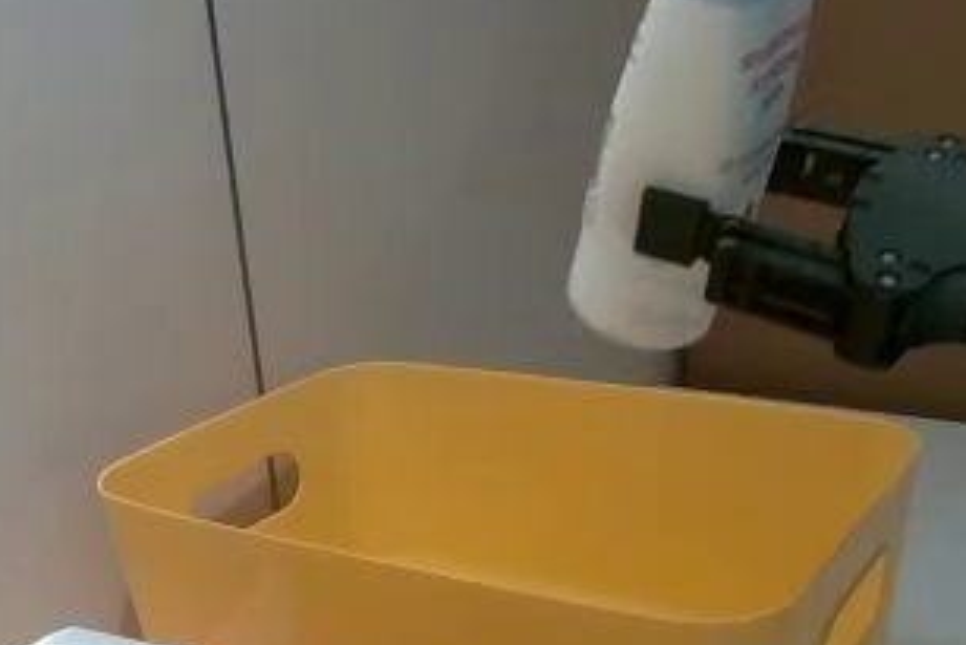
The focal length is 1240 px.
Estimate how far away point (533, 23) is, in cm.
74.6
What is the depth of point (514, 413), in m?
0.61
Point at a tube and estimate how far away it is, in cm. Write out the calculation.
Position in the image: (706, 86)
Edges: (649, 1), (802, 52)
Size in pixels = √((802 - 649)² + (52 - 1)²) = 161 px
Real size ≈ 4.3 cm
Distance from the camera = focal length · real size / size in pixels = 1240 · 4.3 / 161 = 33.1 cm
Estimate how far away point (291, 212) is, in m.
0.61
